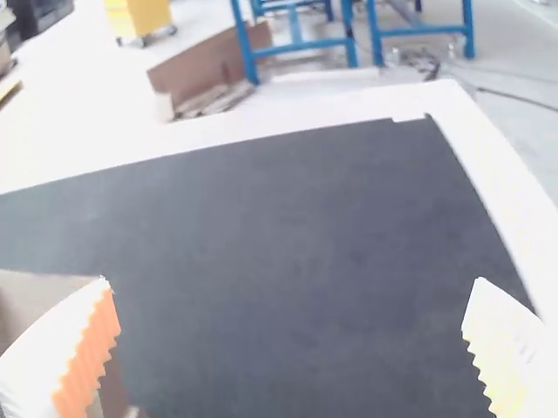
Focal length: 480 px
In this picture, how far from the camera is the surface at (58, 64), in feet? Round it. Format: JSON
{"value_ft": 15}
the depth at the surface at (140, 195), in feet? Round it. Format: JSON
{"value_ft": 3}
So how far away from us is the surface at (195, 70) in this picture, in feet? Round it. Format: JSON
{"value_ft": 9}
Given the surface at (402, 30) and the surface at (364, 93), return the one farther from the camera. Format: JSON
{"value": "surface at (402, 30)"}
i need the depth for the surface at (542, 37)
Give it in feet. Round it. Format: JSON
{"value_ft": 11}
